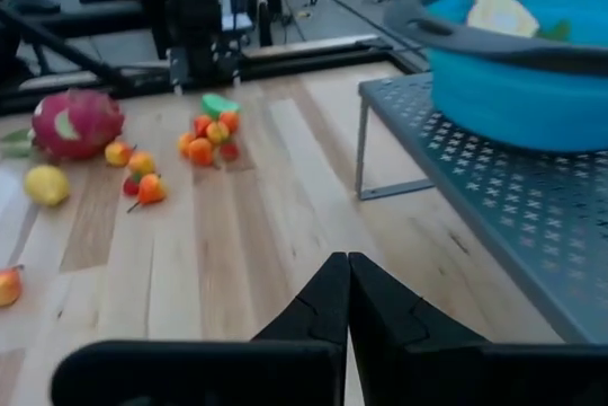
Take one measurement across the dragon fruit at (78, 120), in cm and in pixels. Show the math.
Physical size ≈ 9.1 cm
Edges: (78, 89), (78, 159)
Size in pixels = 159 - 89 = 70 px
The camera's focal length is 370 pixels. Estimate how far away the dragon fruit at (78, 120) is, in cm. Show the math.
Depth = focal length * physical size / size in pixels = 370 * 9.1 / 70 = 48.1 cm
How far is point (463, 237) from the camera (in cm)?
37.4
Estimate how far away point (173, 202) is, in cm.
43.2
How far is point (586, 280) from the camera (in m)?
0.166
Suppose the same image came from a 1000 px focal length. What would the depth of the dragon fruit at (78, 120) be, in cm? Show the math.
Depth = focal length * physical size / size in pixels = 1000 * 9.1 / 70 = 130.0 cm
